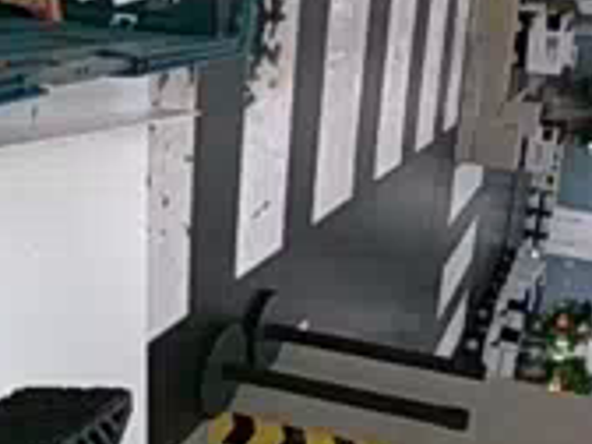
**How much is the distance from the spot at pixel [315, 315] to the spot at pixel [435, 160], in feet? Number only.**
7.9

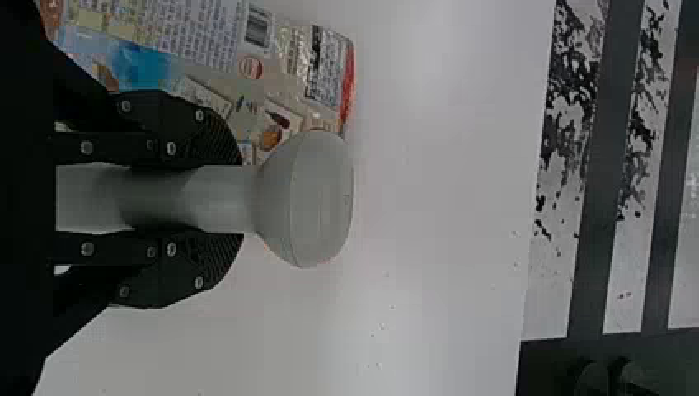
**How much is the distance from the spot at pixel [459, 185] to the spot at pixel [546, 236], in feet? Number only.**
4.9

